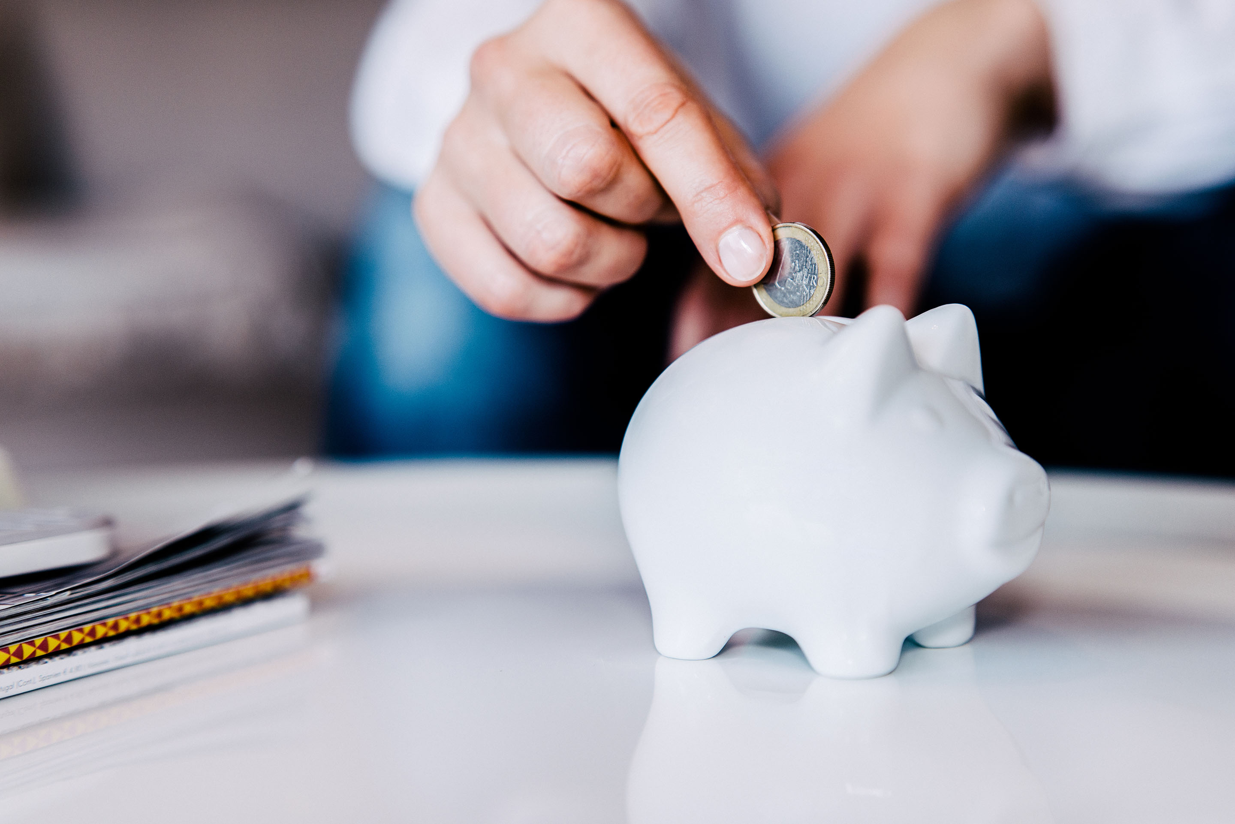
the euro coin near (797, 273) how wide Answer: Best guess: 2.4cm.
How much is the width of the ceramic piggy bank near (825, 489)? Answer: Just about 9.7cm.
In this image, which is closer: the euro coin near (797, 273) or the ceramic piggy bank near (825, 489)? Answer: The ceramic piggy bank is in front.
